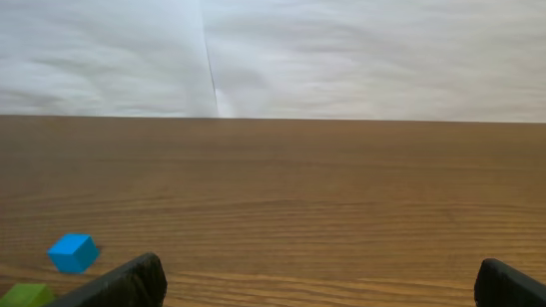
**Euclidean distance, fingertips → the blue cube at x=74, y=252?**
~31.8 cm

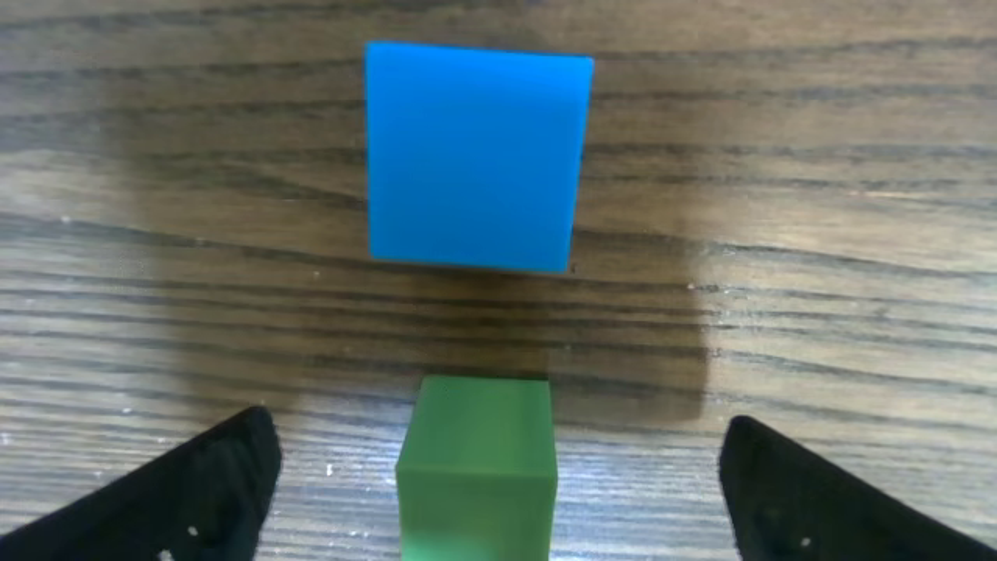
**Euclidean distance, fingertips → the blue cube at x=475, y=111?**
~6.4 cm

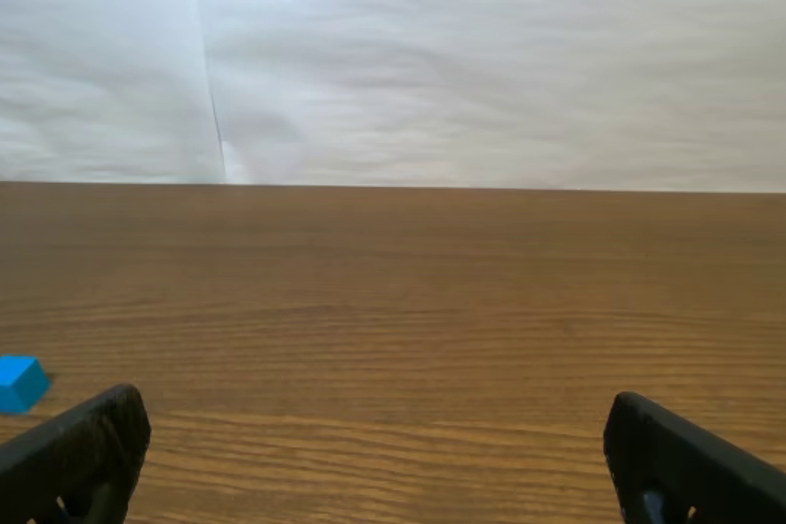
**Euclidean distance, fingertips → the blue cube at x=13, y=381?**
~31.9 cm

